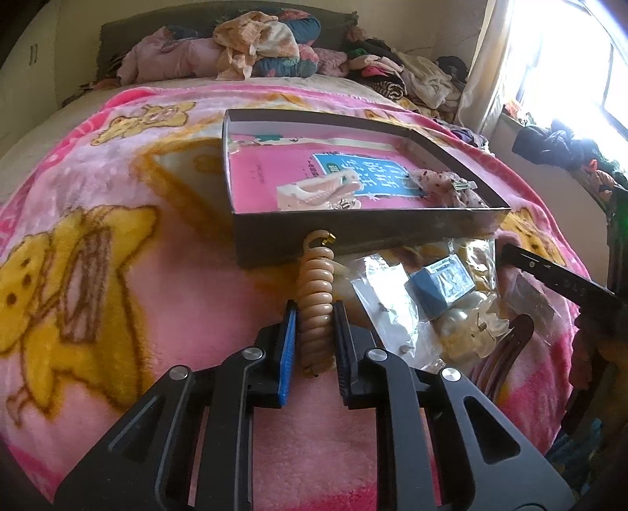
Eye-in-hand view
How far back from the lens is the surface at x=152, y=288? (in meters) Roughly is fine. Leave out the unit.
0.11
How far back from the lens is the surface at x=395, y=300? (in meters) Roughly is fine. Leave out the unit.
0.12
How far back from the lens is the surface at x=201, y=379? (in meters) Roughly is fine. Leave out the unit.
0.07
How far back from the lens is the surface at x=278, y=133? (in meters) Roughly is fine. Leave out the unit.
0.30
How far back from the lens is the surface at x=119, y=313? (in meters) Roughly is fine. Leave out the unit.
0.10
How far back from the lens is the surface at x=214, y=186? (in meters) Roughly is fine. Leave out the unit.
0.20
